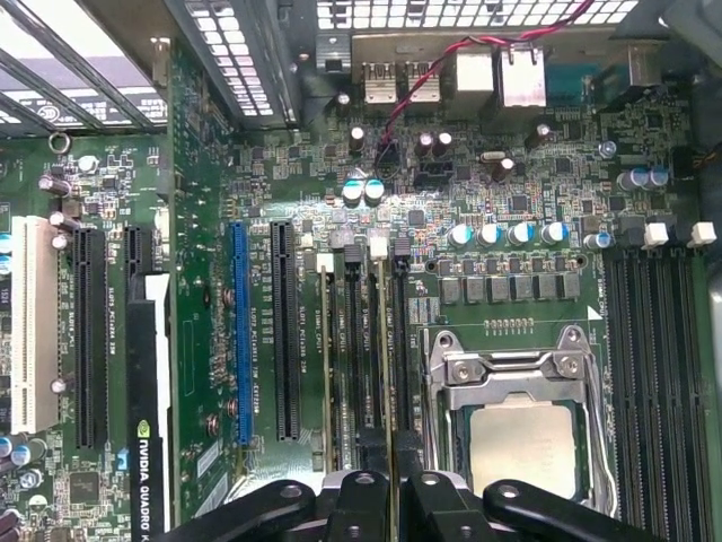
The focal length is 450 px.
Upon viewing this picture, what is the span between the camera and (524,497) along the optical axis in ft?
0.342

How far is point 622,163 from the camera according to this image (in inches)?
7.83

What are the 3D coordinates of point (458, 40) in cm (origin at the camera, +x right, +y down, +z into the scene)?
(3.7, -8.9, 16.7)

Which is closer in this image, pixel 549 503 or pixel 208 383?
pixel 549 503

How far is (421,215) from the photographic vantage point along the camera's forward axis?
194 millimetres

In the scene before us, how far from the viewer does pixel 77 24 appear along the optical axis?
12.2 cm

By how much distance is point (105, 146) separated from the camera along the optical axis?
193 millimetres

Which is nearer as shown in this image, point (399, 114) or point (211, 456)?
point (211, 456)

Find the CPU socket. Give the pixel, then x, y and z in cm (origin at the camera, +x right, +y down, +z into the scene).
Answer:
(518,442), at (6.6, 6.8, 18.3)

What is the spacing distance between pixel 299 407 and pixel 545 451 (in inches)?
4.07

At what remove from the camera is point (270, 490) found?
0.343 feet

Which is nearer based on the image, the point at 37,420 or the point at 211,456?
the point at 211,456

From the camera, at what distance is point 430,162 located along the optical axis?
0.185m

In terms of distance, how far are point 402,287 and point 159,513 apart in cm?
11.6

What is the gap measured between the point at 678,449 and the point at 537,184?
0.129 meters

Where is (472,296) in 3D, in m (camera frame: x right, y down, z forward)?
(0.047, 0.008, 0.187)

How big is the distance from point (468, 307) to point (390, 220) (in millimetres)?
50

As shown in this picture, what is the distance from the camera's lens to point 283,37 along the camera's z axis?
0.476 feet
